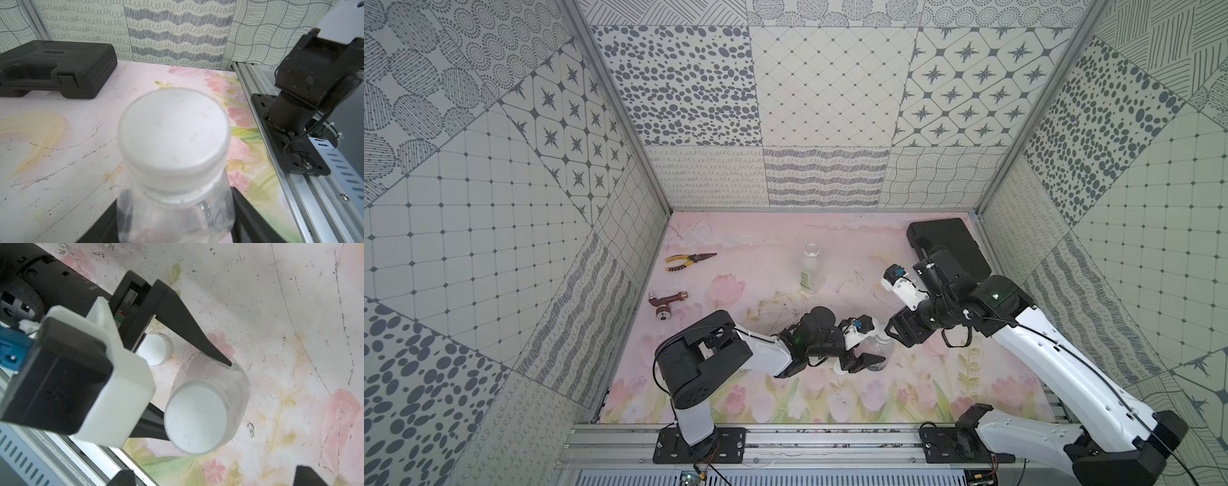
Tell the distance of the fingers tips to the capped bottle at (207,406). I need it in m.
0.045 m
